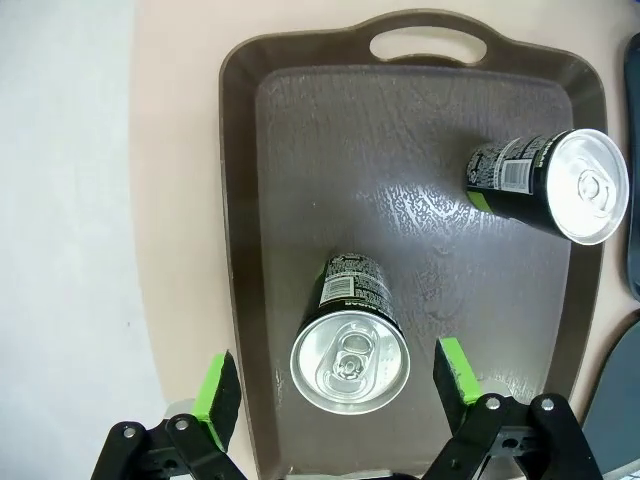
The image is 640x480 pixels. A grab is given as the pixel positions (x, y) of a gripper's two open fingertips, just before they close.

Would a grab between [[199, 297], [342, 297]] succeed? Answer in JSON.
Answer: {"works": false, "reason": "finger_hits_object"}

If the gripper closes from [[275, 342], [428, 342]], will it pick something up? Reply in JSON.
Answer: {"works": true}

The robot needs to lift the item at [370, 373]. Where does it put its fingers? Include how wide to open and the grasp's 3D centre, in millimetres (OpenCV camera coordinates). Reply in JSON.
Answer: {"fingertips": [[279, 334], [425, 334]], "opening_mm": 74, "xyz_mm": [16, 45, 177]}

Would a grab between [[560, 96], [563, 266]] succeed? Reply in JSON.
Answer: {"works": true}

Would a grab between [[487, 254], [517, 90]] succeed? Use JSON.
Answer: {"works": false, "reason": "slips"}

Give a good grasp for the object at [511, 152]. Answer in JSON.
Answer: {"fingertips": [[550, 251], [559, 112]]}

